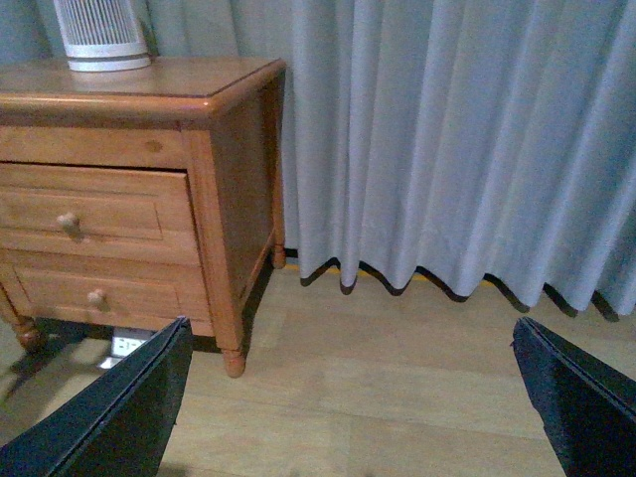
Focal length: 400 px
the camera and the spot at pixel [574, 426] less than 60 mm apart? No.
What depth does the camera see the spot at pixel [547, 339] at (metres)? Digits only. 0.089
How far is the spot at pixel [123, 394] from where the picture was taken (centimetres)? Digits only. 7.1
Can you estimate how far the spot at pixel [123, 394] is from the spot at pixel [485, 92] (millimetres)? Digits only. 791
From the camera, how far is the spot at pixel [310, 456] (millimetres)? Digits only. 616
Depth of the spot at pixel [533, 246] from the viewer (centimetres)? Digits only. 82.5
